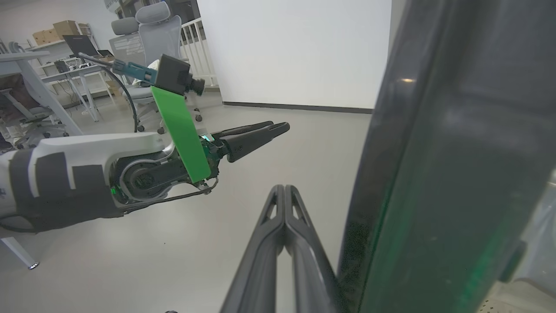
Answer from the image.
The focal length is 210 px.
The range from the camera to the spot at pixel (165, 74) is 22 cm.
